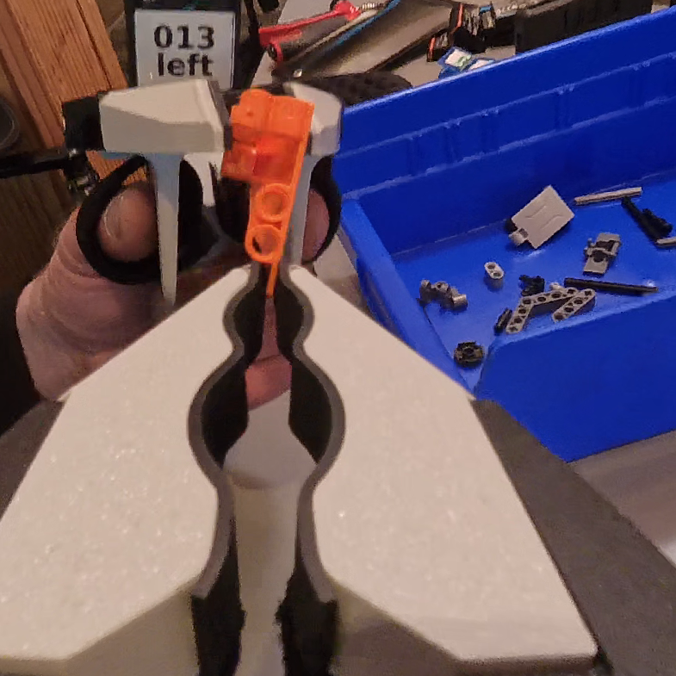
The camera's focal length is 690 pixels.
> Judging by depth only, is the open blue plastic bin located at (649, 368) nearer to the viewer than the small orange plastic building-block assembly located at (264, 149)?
No
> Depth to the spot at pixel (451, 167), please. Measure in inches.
Roughly 17.0 in
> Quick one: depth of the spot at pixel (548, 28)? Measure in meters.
Roughly 0.615 m
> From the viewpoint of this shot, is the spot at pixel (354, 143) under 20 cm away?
No
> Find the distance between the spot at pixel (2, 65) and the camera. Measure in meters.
Roughly 0.551 m
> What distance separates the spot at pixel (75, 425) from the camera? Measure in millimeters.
Roughly 87 mm
